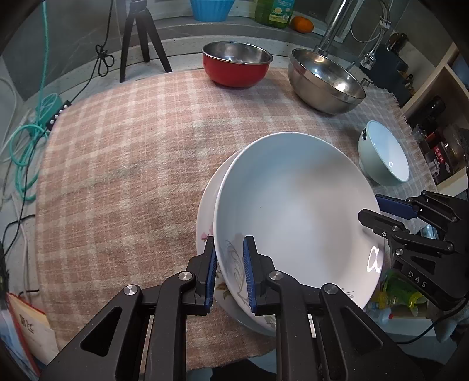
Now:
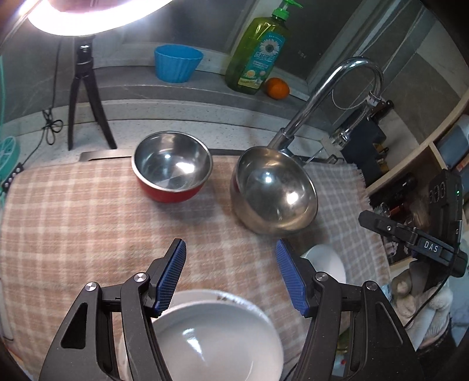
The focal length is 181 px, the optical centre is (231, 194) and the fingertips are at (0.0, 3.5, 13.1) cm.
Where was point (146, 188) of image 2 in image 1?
[218, 69]
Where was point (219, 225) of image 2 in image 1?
[286, 104]
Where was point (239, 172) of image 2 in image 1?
[297, 59]
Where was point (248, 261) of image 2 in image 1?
[319, 133]
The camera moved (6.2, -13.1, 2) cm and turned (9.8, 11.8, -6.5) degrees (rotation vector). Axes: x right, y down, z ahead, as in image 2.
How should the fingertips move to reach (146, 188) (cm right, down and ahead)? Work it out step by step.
Match in image 1: (218, 69)
Lens distortion: too large to triangulate
Depth ≈ 20.0 cm
Right of the camera ≈ -10.2 cm
Down from the camera ≈ -0.8 cm
Offset = (right, down, depth) − fingertips = (-10.2, -0.8, 20.0) − (0.0, 3.5, 13.1) = (-10.2, -4.3, 6.9) cm
Would the fingertips close on that exact spot? no
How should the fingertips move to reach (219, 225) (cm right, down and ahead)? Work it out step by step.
Match in image 1: (286, 104)
Lens distortion: too large to triangulate
Depth ≈ 26.0 cm
Right of the camera = (x − centre x) × depth / focal length = (219 − 231) × 26.0 / 181 = -1.7 cm
Down from the camera = (y − centre y) × depth / focal length = (225 − 194) × 26.0 / 181 = 4.5 cm
Offset = (right, down, depth) − fingertips = (-1.7, 4.5, 26.0) − (0.0, 3.5, 13.1) = (-1.7, 1.0, 12.9) cm
Would the fingertips close on that exact spot? no
